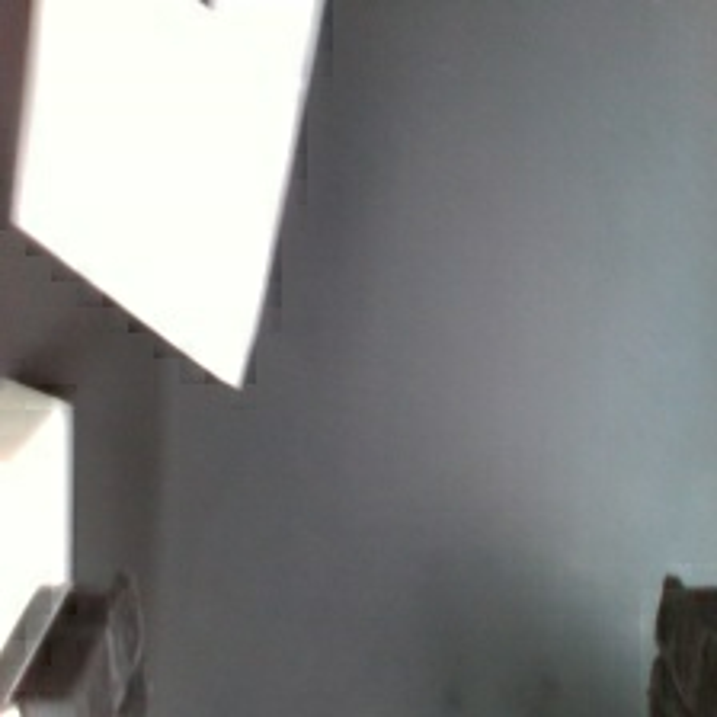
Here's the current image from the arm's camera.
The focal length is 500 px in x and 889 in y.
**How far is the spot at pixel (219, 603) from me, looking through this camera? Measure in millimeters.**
189 mm.

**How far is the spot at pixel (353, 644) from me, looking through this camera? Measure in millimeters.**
193 mm.

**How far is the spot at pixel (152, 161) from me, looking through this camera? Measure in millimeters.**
131 mm.

